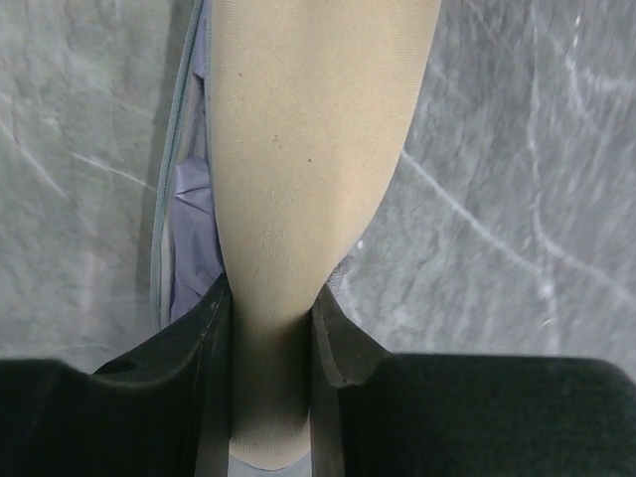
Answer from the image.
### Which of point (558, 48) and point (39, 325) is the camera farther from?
point (558, 48)

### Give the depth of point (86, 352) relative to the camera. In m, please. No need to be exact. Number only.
0.16

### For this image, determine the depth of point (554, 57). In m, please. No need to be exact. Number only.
0.25

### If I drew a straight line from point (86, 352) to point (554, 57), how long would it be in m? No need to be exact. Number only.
0.28

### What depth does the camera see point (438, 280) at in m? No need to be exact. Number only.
0.26

